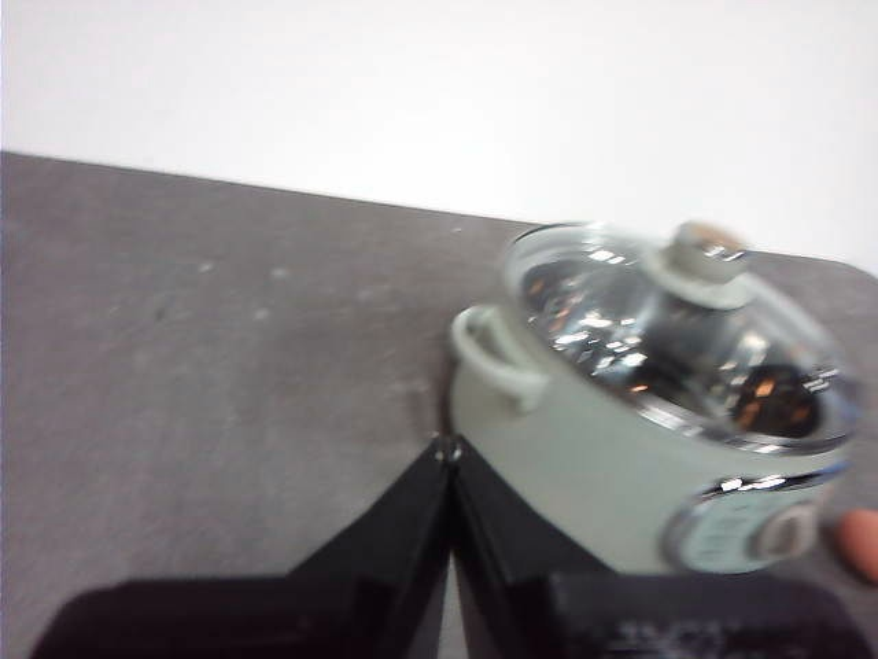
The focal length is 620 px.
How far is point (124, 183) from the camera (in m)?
0.662
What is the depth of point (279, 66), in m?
0.680
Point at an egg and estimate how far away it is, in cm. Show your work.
Location: (858, 527)
Edge pixels: (856, 510), (856, 570)
Span in the image = 570 − 510 = 60 px
Real span ≈ 4.4 cm
Depth = focal length × real span ÷ span in the image = 620 × 4.4 ÷ 60 = 45.5 cm
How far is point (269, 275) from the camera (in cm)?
58.4
